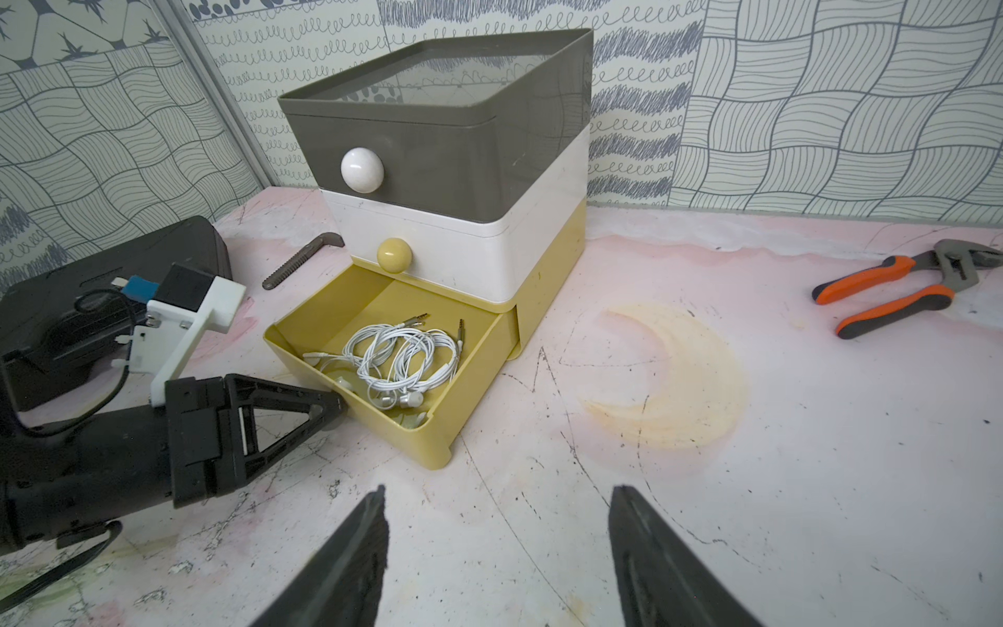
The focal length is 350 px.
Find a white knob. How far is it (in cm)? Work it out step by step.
Pixel: (360, 164)
Edges: (348, 184), (376, 156)
Size in the image = √((376 − 348)² + (184 − 156)²) = 40 px
Physical size ≈ 2.8 cm
Distance from the camera = focal length × physical size / size in the image = 350 × 2.8 / 40 = 24.5 cm
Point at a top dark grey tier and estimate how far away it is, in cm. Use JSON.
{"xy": [468, 112], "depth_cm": 19.5}
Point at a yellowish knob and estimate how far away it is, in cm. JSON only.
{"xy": [395, 251], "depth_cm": 29.2}
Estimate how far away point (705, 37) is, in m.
0.39
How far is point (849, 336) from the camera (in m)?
0.31
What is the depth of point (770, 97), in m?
0.41
